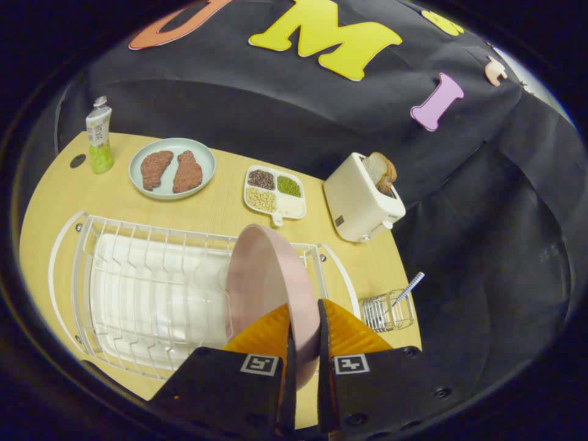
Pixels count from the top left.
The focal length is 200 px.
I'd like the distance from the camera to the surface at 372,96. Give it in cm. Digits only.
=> 43.2
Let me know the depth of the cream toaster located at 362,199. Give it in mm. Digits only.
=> 420
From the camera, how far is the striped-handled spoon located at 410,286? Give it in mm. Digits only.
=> 321
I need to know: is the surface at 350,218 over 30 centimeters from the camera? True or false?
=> True.
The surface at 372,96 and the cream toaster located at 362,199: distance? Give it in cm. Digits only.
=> 37.7
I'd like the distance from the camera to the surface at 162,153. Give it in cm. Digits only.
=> 39.2
